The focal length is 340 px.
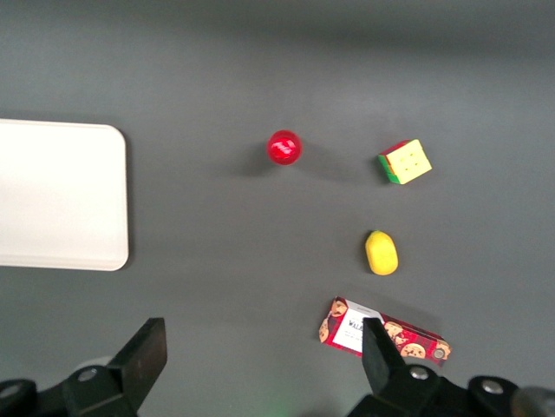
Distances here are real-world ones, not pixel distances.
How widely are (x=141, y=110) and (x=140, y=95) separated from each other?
2.5 centimetres

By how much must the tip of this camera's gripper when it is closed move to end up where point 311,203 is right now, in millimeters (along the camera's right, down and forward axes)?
(66, -63, 468)

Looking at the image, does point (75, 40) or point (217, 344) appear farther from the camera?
point (217, 344)

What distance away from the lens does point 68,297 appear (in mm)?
645

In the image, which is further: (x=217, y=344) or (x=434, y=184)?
(x=217, y=344)

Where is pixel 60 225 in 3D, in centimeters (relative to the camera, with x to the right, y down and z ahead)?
(-41.4, 3.1, 61.9)

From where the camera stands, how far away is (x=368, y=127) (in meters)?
0.60

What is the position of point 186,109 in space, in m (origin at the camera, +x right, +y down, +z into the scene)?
(-0.168, -0.176, 0.591)

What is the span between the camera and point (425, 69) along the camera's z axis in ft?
1.93

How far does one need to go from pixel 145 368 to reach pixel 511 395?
11.4 centimetres

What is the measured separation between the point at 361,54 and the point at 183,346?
2.118ft

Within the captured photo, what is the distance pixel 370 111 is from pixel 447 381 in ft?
1.83

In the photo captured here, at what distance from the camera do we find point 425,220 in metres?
0.63

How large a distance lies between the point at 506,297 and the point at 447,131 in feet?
1.16

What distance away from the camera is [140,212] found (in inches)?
24.41

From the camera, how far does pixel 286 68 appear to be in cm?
58.3

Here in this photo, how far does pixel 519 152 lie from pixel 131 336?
82.4cm

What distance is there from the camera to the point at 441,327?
671 mm

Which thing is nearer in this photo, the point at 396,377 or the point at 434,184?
the point at 396,377

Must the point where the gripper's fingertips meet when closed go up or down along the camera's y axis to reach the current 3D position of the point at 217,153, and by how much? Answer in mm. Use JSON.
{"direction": "up", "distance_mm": 154}

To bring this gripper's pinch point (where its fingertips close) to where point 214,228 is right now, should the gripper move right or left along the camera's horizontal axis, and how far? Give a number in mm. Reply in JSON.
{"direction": "left", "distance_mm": 116}

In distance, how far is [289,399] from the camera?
691mm

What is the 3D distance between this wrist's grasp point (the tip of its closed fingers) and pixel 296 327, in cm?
54.2

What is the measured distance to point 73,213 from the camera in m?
0.62

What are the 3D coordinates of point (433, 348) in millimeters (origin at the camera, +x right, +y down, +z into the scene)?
(291, 268, 636)
